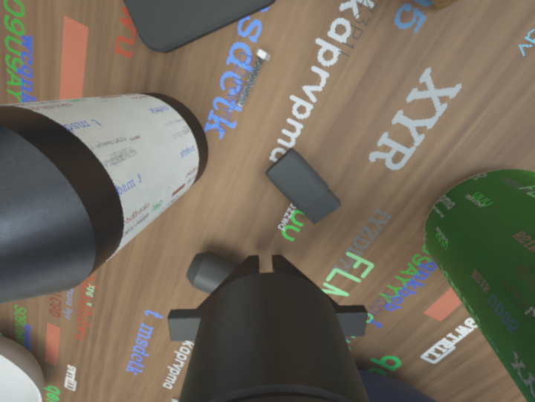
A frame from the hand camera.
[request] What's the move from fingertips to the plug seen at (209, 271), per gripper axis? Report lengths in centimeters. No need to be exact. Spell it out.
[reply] Four centimetres left / zero centimetres down / one centimetre back
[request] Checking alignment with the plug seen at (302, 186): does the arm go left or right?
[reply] Right
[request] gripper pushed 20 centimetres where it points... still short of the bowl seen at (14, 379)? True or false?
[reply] False
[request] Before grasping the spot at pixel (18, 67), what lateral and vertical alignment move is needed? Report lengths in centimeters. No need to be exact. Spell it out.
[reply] Fourteen centimetres left / twelve centimetres up
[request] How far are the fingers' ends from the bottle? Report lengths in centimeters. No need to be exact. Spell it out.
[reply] Twelve centimetres
